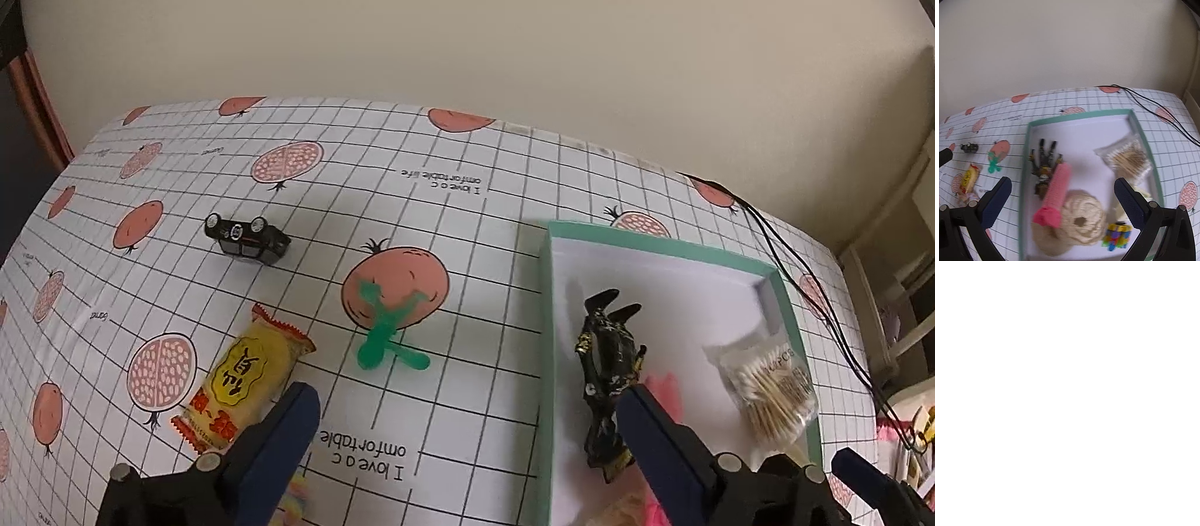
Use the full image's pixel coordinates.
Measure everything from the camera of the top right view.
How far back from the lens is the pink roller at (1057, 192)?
That's 6.2 in.
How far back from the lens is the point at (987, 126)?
That's 13.0 in.
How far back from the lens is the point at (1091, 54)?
That's 12.7 in.
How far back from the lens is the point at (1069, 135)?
That's 10.2 in.
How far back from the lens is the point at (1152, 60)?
That's 11.4 in.
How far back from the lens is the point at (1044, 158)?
That's 8.0 in.
